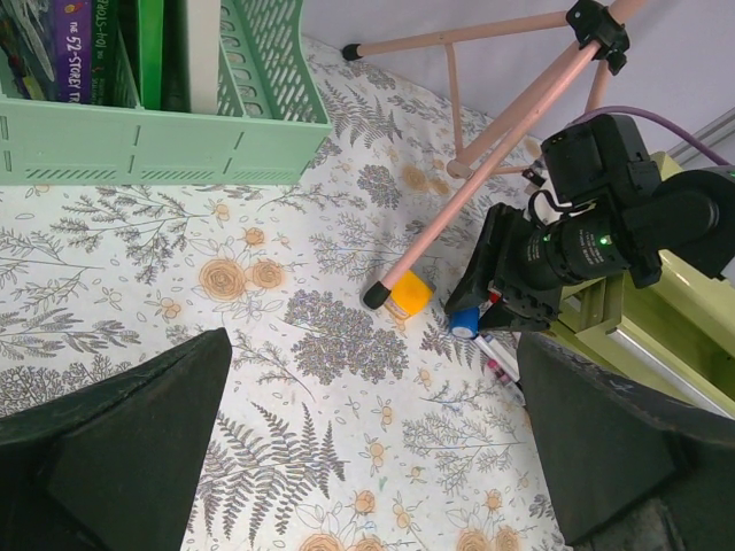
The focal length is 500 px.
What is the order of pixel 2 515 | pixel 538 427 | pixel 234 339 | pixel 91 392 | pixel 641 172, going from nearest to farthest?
pixel 2 515
pixel 91 392
pixel 538 427
pixel 641 172
pixel 234 339

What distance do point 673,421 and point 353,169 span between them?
1.692 ft

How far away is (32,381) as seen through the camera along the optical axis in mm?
328

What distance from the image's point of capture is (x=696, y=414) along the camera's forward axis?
0.275 feet

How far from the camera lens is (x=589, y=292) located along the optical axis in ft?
1.711

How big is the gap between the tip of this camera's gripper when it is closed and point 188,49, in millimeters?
286

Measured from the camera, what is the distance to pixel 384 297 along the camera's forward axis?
1.573 ft

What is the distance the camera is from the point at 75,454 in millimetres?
75

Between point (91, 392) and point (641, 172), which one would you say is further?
point (641, 172)

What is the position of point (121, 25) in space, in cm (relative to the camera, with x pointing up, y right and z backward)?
(17.6, -17.3, -35.0)

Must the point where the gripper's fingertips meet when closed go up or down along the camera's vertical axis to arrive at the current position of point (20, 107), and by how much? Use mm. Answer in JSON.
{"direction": "up", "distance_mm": 125}

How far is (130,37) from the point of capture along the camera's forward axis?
33.6 centimetres

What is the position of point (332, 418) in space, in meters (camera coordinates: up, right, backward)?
(-0.122, -0.030, -0.420)

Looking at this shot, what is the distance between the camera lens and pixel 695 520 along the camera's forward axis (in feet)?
0.213

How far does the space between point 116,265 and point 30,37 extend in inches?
6.59

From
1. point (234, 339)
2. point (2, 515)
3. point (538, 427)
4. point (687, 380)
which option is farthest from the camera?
point (687, 380)

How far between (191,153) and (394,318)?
9.57 inches

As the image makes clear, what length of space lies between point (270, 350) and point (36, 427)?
13.74 inches

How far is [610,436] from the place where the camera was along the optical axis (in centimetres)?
8.9

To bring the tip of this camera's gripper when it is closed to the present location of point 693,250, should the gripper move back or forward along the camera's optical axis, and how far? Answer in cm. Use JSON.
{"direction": "forward", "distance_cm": 17.4}

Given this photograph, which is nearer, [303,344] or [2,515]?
[2,515]

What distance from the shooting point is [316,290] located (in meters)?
0.470

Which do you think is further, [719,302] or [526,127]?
[719,302]

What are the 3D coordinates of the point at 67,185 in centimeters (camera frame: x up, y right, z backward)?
(7.2, -24.0, -39.7)

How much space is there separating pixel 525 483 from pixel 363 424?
19.1 centimetres

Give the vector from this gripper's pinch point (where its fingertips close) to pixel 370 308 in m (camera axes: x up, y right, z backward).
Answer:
(-0.012, 0.002, -0.334)

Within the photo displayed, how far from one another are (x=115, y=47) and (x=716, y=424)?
16.67 inches
